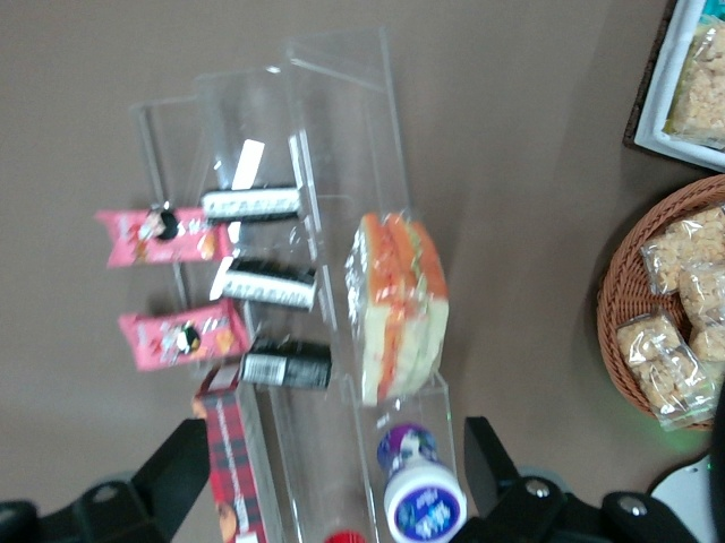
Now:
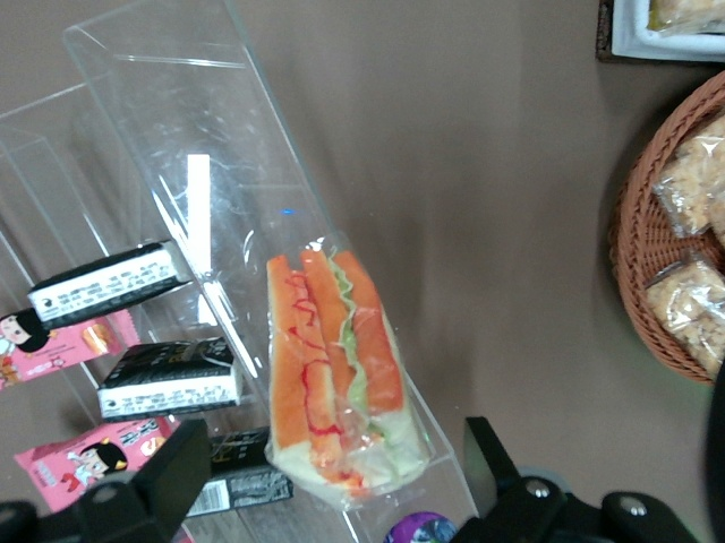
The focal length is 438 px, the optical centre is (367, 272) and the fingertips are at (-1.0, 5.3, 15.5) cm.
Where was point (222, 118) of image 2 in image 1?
[354, 119]
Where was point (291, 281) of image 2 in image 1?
[379, 230]
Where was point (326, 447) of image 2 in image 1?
[396, 314]
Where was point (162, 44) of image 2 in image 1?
[338, 62]
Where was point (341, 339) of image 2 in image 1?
[411, 267]
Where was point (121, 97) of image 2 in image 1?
[303, 86]
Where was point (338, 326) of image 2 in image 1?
[409, 261]
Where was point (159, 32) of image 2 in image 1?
[338, 53]
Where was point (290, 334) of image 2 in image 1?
[380, 257]
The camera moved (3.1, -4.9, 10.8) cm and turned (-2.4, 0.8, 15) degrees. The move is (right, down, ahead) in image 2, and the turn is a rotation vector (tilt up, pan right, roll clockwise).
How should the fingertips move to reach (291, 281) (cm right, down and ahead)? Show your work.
Match in image 1: (379, 230)
Lens distortion: small
Without the rotation = (379, 230) rotated by (2.4, -0.8, -15) degrees = (359, 211)
Disparity in y = 211 - 281 = -70 px
Pixels from centre = 211 - 272 = -61 px
Depth = (focal length * move down - pixels from centre * move ahead) / disparity = (438 * (-4.9) - (-61) * 10.8) / (-70) = (-2146.2 - (-658.8)) / (-70) = -1487.4 / (-70) = 21.2 cm
Right of the camera = (x - centre x) * depth / focal length = (291 - 367) * 21.2 / 438 = -3.7 cm
Down from the camera = (y - centre y) * depth / focal length = (281 - 272) * 21.2 / 438 = 0.4 cm
From the fingertips = (right, down, depth) - fingertips = (-3.7, 0.4, 21.2) - (-1.0, 5.3, 15.5) = (-2.7, -4.9, 5.7) cm
Between the fingers? no
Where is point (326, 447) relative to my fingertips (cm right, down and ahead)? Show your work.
Match in image 1: (396, 314)
Lens distortion: small
Without the rotation = (396, 314) rotated by (2.4, -0.8, -15) degrees = (397, 288)
Disparity in y = 288 - 447 = -159 px
Pixels from centre = 288 - 272 = 16 px
Depth = (focal length * move down - pixels from centre * move ahead) / disparity = (438 * (-4.9) - 16 * 10.8) / (-159) = (-2146.2 - 172.8) / (-159) = -2319 / (-159) = 14.6 cm
Right of the camera = (x - centre x) * depth / focal length = (326 - 367) * 14.6 / 438 = -1.4 cm
Down from the camera = (y - centre y) * depth / focal length = (447 - 272) * 14.6 / 438 = 5.8 cm
From the fingertips = (right, down, depth) - fingertips = (-1.4, 5.8, 14.6) - (-1.0, 5.3, 15.5) = (-0.4, 0.5, -0.9) cm
Between the fingers? yes
